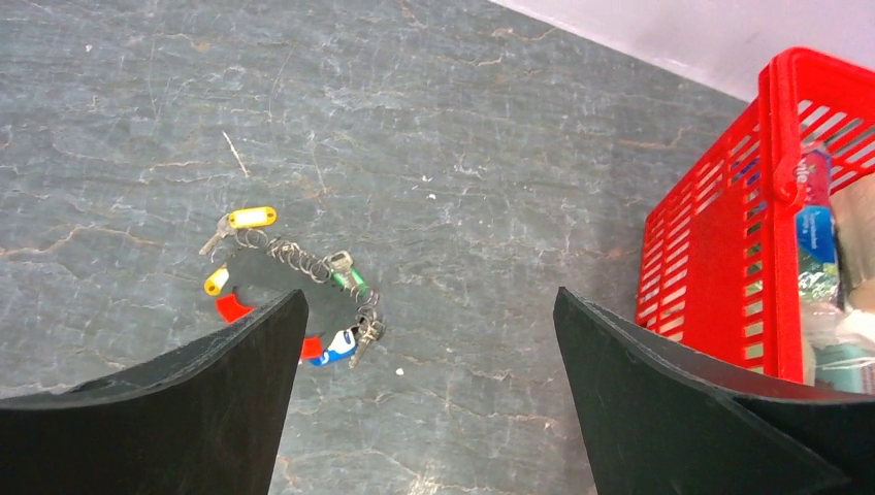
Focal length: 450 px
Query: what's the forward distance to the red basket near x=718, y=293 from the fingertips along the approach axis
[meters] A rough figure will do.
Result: 0.11
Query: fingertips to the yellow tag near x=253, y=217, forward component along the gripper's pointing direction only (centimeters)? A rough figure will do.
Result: 25
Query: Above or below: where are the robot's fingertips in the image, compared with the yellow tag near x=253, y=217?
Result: below
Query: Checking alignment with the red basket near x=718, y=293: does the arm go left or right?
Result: right
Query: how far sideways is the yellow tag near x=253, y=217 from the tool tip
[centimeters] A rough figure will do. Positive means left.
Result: 19
